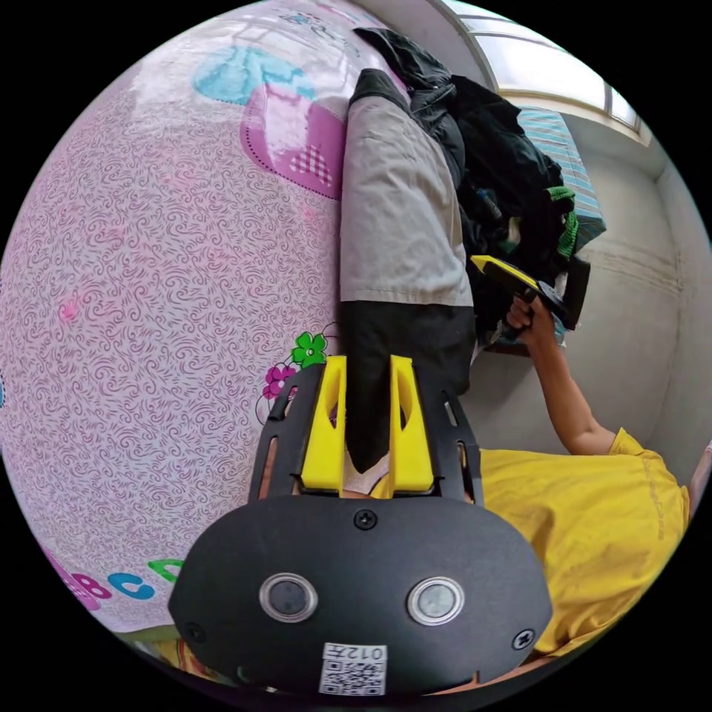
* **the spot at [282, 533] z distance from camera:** 4.1 centimeters
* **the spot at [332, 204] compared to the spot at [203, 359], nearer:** the spot at [203, 359]
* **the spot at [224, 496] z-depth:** 11.4 centimeters
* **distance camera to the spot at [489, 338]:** 108.2 centimeters
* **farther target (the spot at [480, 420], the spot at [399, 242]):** the spot at [480, 420]
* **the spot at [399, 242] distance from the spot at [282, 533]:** 19.9 centimeters
